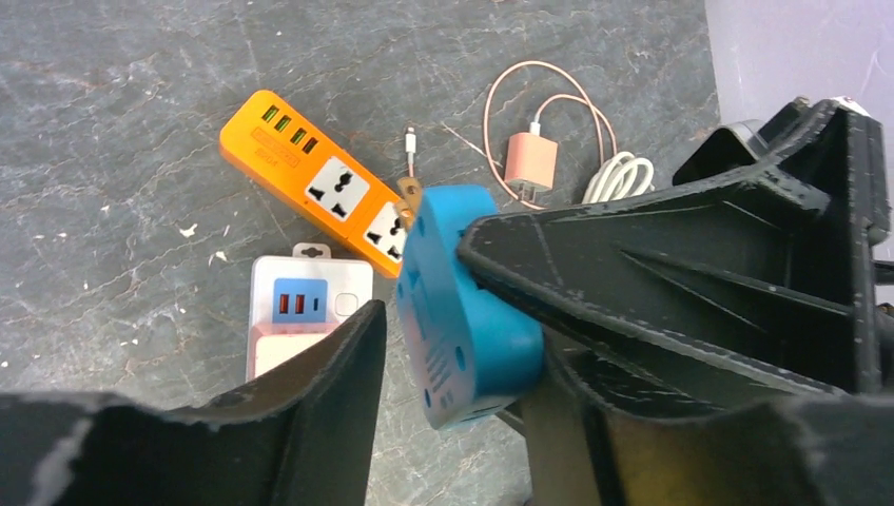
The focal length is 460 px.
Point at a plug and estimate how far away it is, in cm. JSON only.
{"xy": [464, 306], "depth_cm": 10.1}
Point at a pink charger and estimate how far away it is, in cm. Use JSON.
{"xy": [529, 160], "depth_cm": 39.8}
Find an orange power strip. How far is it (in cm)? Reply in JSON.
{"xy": [316, 195], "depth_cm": 30.7}
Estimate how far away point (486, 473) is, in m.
0.40
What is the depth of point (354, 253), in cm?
33.7
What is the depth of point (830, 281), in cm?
10.0
